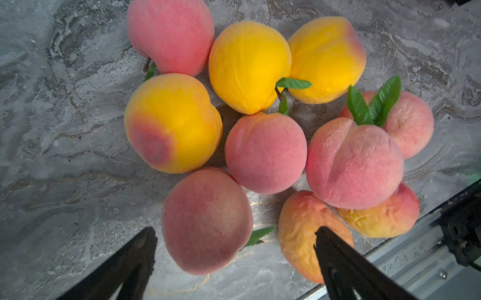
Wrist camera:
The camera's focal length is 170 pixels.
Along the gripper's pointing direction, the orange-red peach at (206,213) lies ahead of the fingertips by 2.1 centimetres.
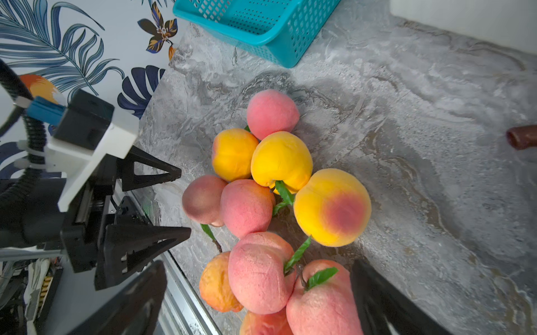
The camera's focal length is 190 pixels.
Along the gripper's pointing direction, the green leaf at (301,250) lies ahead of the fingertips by 7.6 centimetres.
